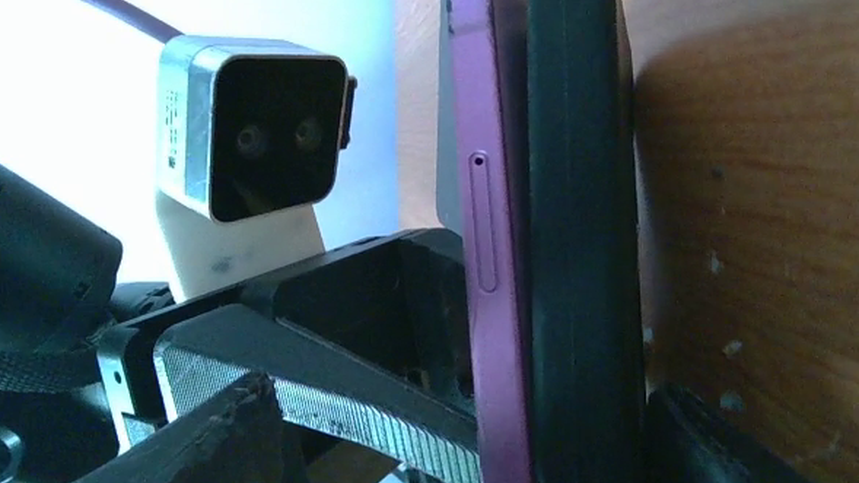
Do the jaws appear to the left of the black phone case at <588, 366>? Yes
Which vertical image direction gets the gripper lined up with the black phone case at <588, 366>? Up
